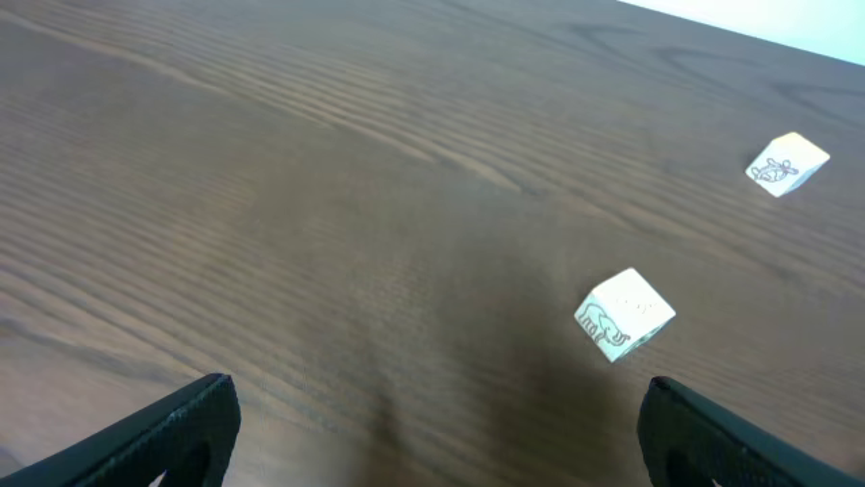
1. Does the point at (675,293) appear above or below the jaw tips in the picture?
above
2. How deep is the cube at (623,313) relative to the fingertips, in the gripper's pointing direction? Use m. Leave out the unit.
0.099
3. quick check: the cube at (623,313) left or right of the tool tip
right
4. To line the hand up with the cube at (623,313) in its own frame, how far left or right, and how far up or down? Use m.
right: 0.089, down: 0.047
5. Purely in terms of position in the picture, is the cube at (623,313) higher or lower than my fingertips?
higher
